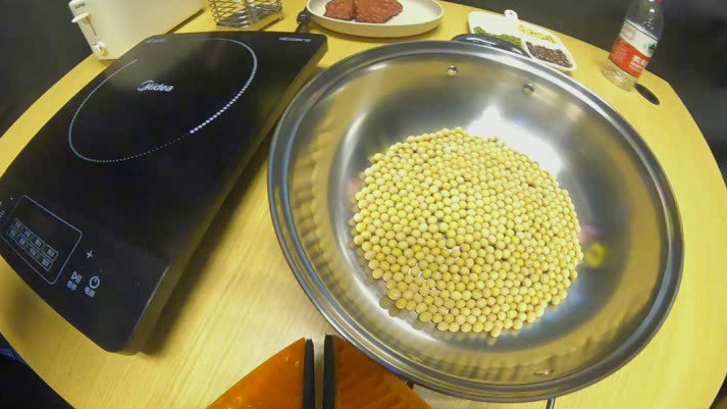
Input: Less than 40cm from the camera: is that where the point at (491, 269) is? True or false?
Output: True
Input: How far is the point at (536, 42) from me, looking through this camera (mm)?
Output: 403mm
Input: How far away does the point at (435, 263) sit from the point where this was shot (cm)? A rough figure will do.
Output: 20cm
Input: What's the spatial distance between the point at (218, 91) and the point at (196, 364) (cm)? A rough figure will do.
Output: 24cm
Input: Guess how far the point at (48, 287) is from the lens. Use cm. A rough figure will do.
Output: 13cm
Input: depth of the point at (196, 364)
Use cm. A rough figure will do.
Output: 17cm
